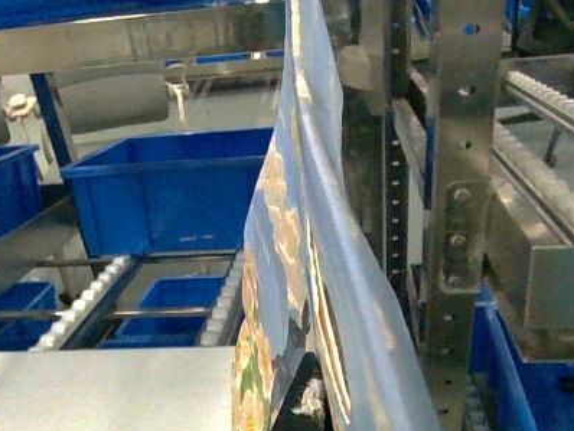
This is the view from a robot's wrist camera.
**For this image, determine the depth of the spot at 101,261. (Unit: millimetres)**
1052

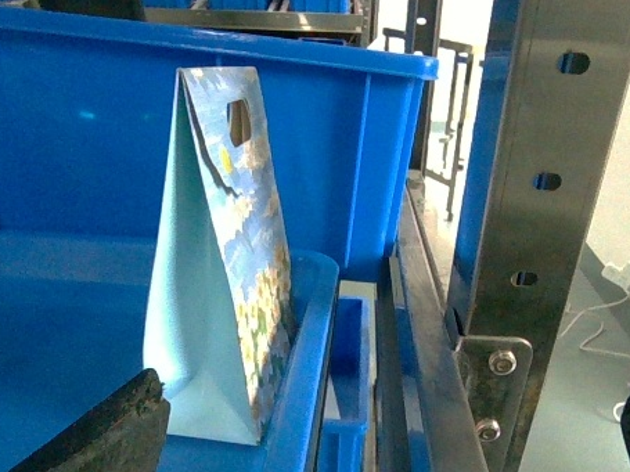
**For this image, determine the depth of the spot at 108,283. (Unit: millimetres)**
403

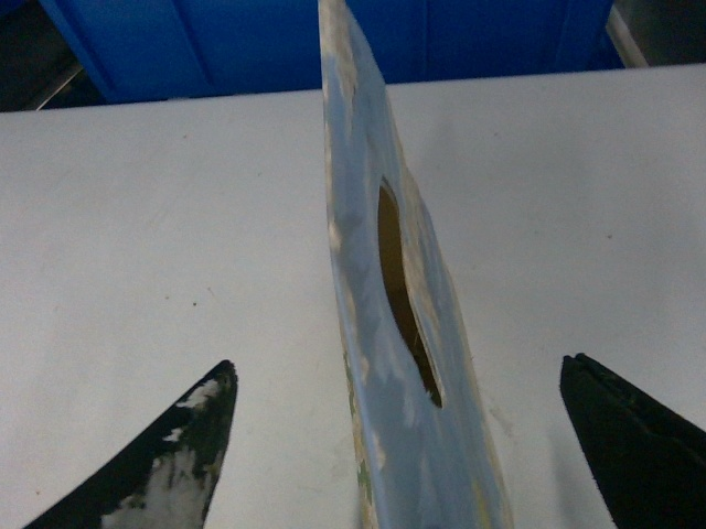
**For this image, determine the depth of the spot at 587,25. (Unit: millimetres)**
320

